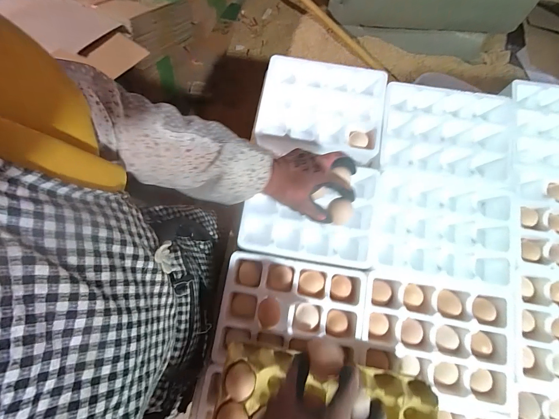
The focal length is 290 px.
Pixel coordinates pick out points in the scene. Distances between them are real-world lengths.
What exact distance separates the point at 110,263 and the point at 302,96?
498mm

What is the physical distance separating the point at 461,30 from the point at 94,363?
67.43 inches

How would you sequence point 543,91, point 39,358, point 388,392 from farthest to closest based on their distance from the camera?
point 543,91
point 388,392
point 39,358

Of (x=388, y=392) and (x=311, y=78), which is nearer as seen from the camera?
(x=388, y=392)

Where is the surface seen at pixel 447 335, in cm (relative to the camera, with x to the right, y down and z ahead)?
(29.5, 22.1, 50.2)

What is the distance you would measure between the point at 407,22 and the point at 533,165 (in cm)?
103.2

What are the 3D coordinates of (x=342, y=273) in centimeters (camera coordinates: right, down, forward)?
(11.1, 11.3, 50.3)

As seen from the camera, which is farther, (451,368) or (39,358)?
(451,368)

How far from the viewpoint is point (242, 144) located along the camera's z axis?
35.6 centimetres

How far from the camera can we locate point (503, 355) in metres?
0.467

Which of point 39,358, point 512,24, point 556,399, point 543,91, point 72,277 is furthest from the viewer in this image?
point 512,24

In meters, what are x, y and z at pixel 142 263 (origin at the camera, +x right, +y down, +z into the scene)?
(-0.123, 0.049, 0.258)

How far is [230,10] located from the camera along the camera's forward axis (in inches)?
47.09

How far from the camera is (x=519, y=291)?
0.497 metres

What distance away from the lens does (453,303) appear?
0.493 m

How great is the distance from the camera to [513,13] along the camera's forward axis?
3.852 feet

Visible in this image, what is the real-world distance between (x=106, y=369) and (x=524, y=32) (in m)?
2.027

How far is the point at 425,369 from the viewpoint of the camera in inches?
18.81

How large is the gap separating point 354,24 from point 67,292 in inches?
60.49

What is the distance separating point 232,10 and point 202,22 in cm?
18.7

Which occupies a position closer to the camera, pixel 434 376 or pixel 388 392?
pixel 388 392

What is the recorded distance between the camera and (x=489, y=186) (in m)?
0.530

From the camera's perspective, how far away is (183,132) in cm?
34.1
